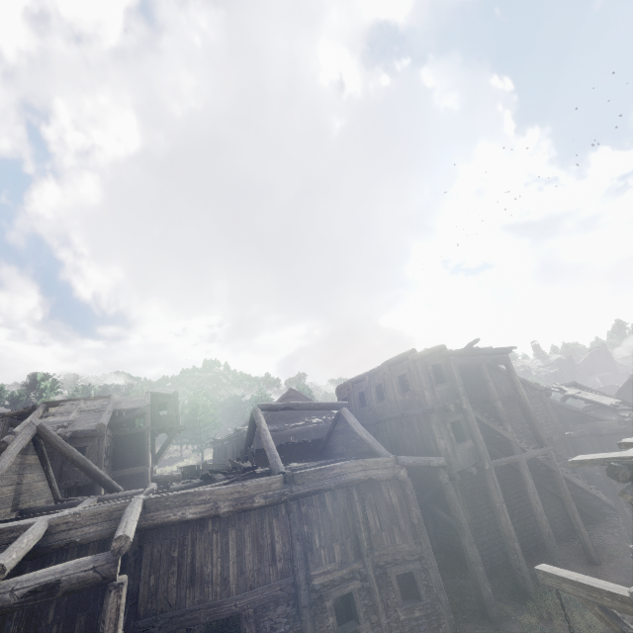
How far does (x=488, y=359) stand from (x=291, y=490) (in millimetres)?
12921

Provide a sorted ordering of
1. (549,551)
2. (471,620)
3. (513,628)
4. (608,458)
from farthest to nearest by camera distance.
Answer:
(549,551) > (471,620) > (513,628) > (608,458)

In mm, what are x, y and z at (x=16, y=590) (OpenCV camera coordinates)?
(-6132, 5606, 6465)

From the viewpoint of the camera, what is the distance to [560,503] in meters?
18.2

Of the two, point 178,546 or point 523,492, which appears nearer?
point 178,546

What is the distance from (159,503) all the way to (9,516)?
6.36 m

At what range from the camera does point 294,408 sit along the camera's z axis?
16969 millimetres

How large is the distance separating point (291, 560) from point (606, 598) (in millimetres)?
8973

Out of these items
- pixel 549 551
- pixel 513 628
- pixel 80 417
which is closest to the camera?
pixel 513 628

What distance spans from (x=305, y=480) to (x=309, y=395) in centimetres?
4043

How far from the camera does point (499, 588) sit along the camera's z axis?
44.9 ft

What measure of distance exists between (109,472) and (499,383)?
2727 cm

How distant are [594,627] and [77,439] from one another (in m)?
26.5

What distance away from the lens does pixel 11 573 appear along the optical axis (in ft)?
26.4

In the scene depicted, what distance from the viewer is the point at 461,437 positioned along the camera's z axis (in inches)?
606

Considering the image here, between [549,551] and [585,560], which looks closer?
[549,551]

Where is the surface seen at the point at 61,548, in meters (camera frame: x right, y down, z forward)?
(-6.83, 6.22, 8.48)

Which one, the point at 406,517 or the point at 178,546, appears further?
the point at 406,517

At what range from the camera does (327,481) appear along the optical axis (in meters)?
11.6

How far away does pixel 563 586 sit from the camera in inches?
163

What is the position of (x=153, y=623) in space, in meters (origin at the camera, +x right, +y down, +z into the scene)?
(-4.37, 8.24, 8.49)

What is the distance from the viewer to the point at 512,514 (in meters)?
16.8

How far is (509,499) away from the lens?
17062 mm
